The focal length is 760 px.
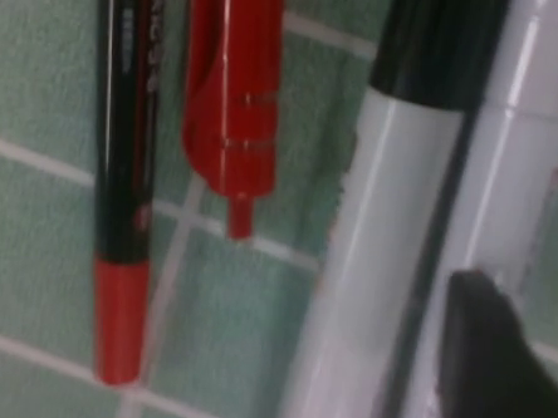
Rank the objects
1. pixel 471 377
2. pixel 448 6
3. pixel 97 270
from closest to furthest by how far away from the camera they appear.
pixel 471 377, pixel 448 6, pixel 97 270

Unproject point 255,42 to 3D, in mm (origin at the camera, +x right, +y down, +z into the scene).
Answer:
(-4, -27, 123)

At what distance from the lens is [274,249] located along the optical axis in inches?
5.74

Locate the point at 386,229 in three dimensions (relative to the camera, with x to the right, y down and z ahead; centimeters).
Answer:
(1.7, 0.3, 12.4)

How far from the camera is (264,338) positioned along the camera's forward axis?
15.2cm

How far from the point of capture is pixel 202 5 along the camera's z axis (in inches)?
4.90

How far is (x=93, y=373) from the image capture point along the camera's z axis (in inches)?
6.30

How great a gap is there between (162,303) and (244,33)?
59 millimetres

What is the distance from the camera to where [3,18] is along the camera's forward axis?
138 mm

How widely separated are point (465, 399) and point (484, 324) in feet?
0.060

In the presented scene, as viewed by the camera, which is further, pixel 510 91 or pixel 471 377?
pixel 510 91

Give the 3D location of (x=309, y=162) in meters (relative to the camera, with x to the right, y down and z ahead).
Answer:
(0.006, -0.009, 0.139)

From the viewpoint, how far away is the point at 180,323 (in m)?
0.154

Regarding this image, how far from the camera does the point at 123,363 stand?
149mm

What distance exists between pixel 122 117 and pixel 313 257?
0.045 meters

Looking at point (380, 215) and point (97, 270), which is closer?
point (380, 215)

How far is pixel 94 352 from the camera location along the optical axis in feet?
0.497

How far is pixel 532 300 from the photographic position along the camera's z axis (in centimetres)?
14.2

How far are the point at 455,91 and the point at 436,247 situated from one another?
0.090 feet

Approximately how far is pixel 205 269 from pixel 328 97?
0.042 meters

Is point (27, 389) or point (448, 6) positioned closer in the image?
point (448, 6)

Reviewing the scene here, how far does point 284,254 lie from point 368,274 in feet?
0.078

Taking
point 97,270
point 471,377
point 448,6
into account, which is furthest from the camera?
point 97,270
